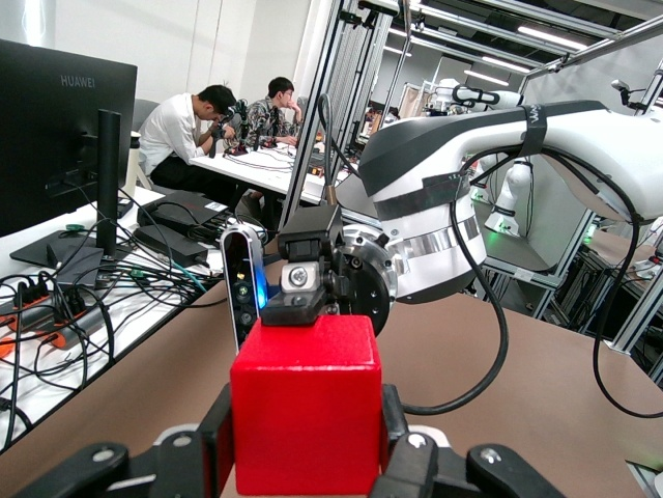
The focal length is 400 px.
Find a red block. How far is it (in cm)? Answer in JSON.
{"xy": [305, 383], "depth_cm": 12.6}
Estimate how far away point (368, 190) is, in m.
0.405
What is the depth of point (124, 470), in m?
0.108
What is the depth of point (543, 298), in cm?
212.8
